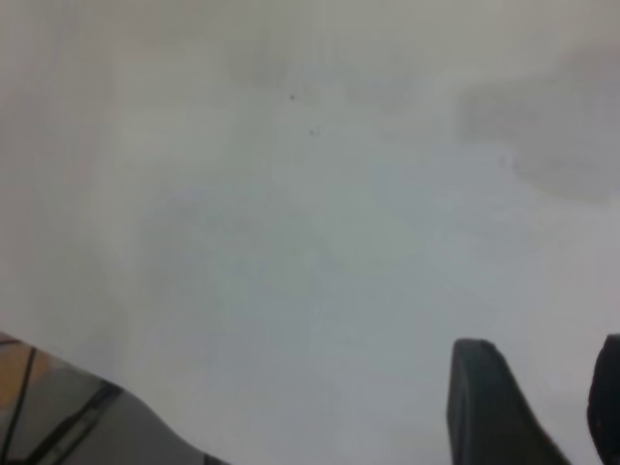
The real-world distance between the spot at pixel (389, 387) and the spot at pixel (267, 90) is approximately 158 mm.
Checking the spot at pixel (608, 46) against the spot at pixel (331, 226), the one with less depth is the spot at pixel (608, 46).
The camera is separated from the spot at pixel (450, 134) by 226 mm.
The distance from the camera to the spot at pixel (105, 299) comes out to 339 mm.
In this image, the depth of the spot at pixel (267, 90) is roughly 243 mm.
